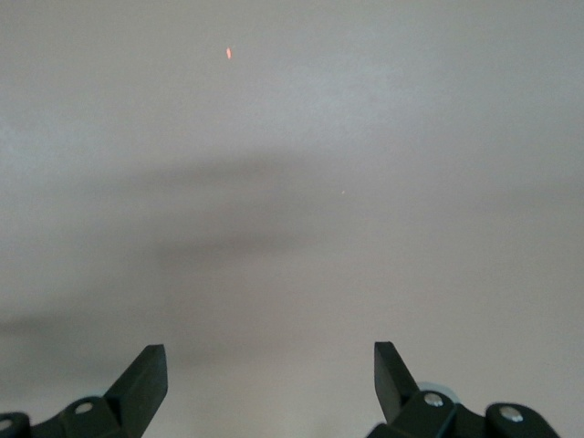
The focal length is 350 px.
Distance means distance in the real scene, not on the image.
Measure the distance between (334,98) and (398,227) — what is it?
19.7 centimetres

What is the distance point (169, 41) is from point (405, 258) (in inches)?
16.70

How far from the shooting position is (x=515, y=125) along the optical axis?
463 mm

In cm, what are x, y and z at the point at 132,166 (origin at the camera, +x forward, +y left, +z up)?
(46.7, 21.5, 7.2)

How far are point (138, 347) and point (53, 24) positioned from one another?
44.8cm

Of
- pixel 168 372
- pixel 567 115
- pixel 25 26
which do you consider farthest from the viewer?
pixel 168 372

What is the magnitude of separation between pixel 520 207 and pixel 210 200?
432mm

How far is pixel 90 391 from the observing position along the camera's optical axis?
0.55m

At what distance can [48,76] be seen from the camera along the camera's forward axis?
43.8cm

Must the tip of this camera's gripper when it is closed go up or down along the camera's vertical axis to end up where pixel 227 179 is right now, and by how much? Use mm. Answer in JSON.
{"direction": "up", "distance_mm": 115}

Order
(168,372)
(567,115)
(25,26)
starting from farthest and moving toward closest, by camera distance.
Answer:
(168,372), (567,115), (25,26)

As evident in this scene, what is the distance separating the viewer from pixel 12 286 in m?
0.51

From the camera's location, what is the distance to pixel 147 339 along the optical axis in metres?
0.53

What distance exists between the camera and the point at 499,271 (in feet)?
1.69

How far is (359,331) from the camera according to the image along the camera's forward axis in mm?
535

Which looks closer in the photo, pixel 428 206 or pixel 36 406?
pixel 428 206

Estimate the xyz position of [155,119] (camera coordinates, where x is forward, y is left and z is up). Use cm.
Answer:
(45.3, 17.9, 13.1)

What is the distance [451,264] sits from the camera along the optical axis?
20.11 inches

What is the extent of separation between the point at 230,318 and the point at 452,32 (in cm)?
48.6

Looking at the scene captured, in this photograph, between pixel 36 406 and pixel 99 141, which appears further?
pixel 36 406

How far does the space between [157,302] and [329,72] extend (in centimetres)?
40.0

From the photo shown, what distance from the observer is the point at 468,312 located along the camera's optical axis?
0.53 m

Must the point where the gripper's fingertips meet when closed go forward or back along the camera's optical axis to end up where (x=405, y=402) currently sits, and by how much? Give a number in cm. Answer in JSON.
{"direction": "back", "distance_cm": 5.2}

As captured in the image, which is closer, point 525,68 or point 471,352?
point 525,68

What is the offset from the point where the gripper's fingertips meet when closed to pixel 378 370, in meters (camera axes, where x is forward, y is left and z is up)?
(-0.023, -0.044, -0.001)

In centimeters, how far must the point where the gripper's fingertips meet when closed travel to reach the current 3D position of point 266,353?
40.6

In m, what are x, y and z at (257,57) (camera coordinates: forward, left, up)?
(0.437, 0.045, 0.202)
